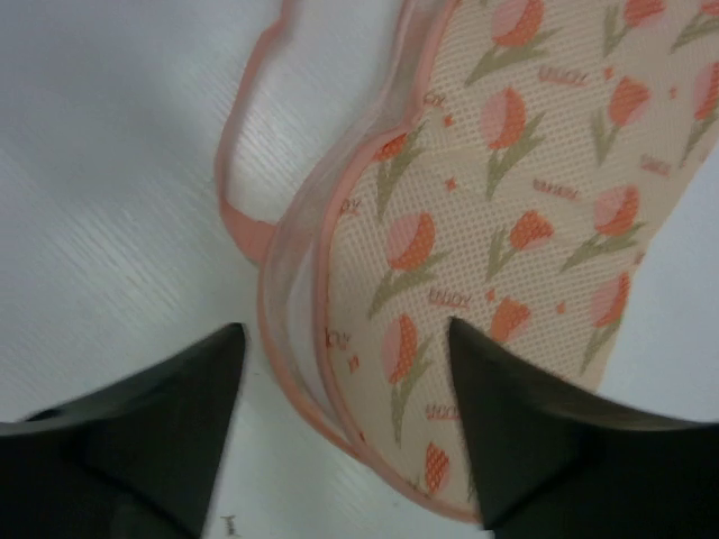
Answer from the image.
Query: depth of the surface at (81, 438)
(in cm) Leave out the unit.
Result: 6.3
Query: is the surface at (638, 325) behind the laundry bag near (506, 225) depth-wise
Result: Yes
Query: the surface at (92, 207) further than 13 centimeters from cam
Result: Yes
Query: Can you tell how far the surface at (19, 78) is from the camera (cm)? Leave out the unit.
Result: 20.4
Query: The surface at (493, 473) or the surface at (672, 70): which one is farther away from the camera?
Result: surface at (672, 70)
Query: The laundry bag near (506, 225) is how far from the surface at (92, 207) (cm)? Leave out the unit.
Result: 20.1
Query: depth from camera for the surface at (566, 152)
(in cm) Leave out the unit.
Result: 21.7
